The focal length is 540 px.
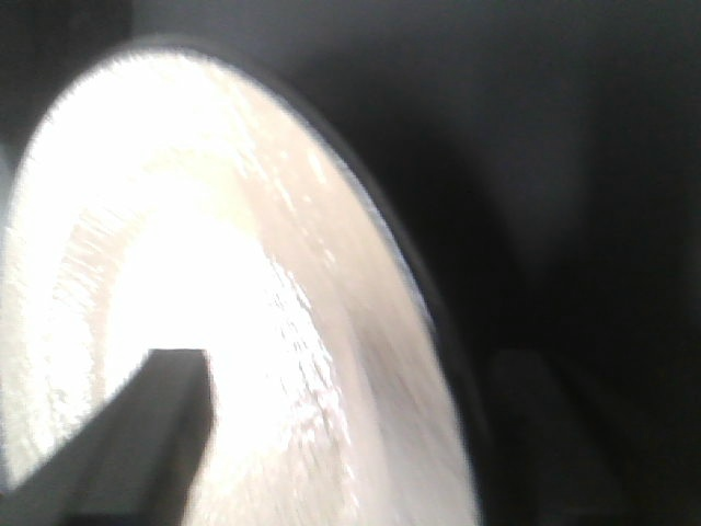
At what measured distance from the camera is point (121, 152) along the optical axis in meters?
0.176

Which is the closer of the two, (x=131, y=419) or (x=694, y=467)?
(x=131, y=419)

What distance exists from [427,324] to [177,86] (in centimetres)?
9.3

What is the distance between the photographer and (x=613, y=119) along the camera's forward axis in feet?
0.383

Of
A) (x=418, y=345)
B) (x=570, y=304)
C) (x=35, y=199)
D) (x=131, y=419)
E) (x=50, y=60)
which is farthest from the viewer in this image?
(x=50, y=60)

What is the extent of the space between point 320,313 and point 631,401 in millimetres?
74

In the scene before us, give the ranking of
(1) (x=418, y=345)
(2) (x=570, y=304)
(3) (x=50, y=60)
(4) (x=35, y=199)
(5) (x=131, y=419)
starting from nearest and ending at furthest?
1. (5) (x=131, y=419)
2. (1) (x=418, y=345)
3. (2) (x=570, y=304)
4. (4) (x=35, y=199)
5. (3) (x=50, y=60)

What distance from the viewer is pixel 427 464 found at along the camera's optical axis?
10.7 cm

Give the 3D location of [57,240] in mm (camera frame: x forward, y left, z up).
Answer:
(210, 111, 2)

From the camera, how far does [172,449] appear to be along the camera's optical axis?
76 mm

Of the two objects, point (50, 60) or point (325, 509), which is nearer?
point (325, 509)

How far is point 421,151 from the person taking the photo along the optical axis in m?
0.147

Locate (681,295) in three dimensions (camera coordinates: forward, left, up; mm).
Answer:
(110, -67, -10)

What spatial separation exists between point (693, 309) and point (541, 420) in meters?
0.051

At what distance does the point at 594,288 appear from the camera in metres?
0.122

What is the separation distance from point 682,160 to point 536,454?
7.0cm

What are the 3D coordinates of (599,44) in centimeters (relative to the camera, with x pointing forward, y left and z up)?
(11.8, -5.4, 4.4)

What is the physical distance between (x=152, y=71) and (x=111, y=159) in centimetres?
4.7

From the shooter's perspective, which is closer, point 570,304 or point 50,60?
point 570,304

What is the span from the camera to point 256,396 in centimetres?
17.1

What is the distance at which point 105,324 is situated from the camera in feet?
0.728

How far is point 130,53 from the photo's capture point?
14.7cm

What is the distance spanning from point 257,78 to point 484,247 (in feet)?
0.225
